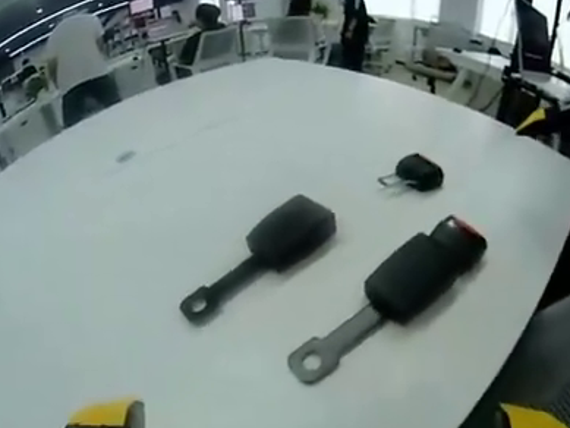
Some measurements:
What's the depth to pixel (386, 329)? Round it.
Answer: I'd say 21 centimeters.
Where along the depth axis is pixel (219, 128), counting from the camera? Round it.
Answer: I'd say 51 centimeters.
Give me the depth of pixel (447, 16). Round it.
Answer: Somewhere near 278 centimeters.
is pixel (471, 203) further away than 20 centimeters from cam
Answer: Yes.
